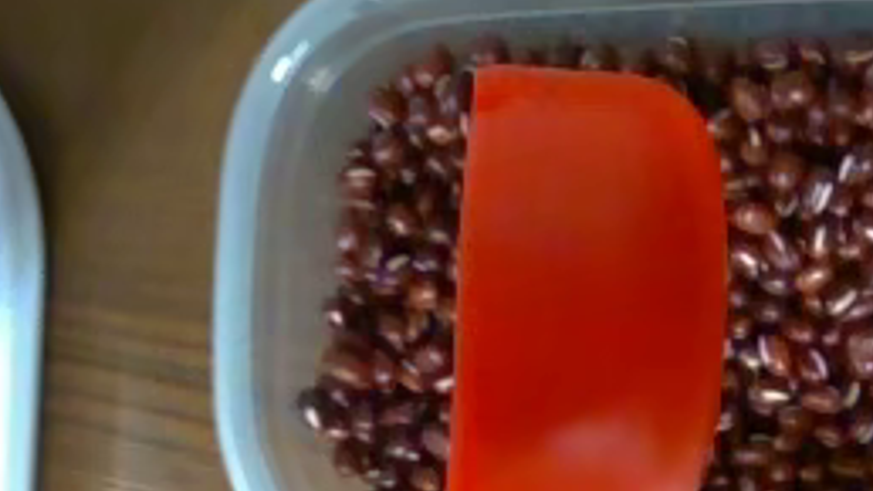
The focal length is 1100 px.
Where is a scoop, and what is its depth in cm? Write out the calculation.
Location: (593, 187)
Endpoints: (457, 365), (717, 383)
Apparent size = sqrt((717 - 457)**2 + (383 - 365)**2) = 261 px
Physical size ~ 2.6 cm
Depth = focal length * physical size / apparent size = 1100 * 2.6 / 261 = 11.0 cm
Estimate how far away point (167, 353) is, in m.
0.313
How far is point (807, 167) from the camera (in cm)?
18.3
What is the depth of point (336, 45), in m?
0.195
